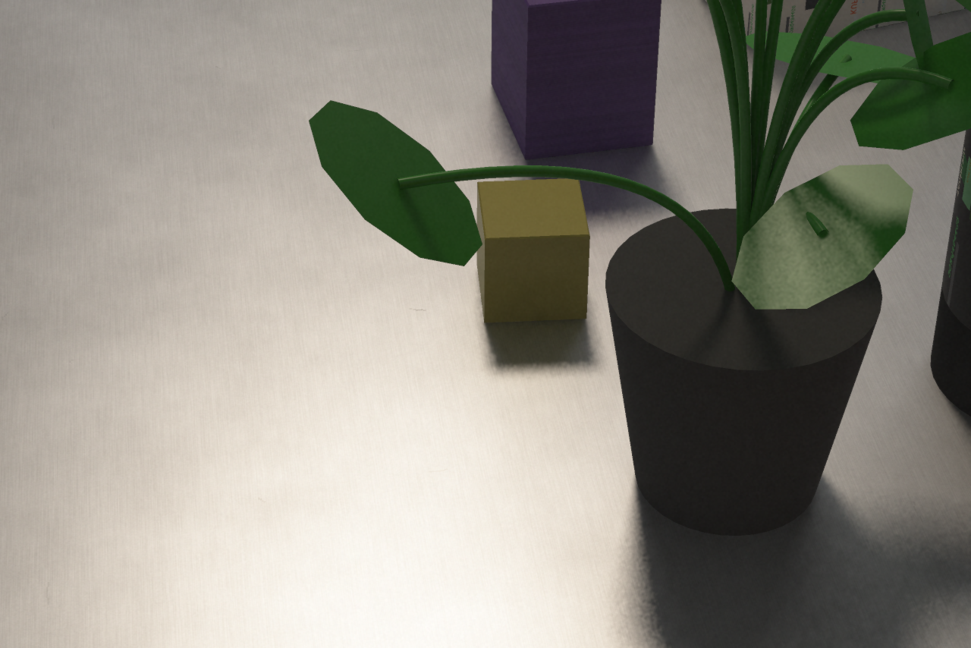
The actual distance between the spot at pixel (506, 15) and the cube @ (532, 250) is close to 7 inches.
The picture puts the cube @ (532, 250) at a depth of 38 inches.
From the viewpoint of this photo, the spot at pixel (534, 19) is 41 inches away.
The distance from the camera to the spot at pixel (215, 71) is 45 inches.
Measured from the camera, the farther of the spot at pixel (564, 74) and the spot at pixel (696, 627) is the spot at pixel (564, 74).
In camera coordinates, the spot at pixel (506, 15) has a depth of 43 inches.
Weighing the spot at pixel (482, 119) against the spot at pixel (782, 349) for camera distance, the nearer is the spot at pixel (782, 349).
